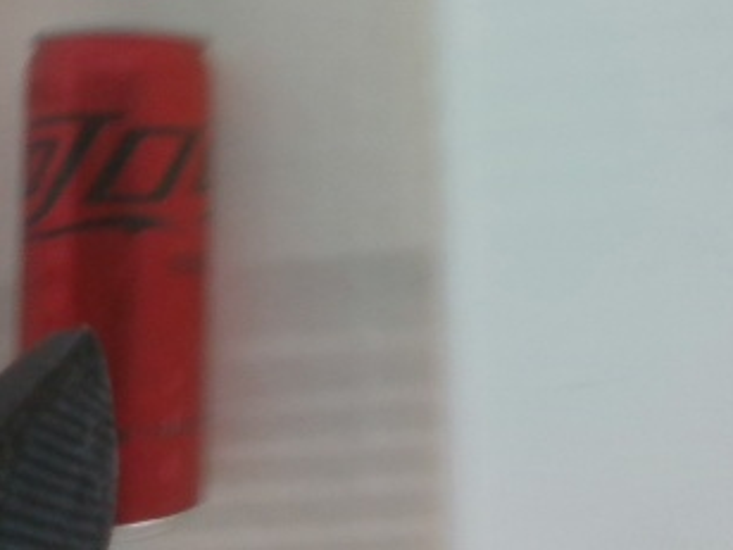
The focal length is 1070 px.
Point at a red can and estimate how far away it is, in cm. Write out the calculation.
Position in the image: (117, 265)
Edge pixels: (23, 275), (209, 280)
Span in the image = √((209 − 23)² + (280 − 275)²) = 186 px
Real span ≈ 5.3 cm
Depth = focal length × real span ÷ span in the image = 1070 × 5.3 ÷ 186 = 30.5 cm
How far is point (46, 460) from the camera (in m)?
0.10
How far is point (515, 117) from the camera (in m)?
0.37
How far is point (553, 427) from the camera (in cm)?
35.3
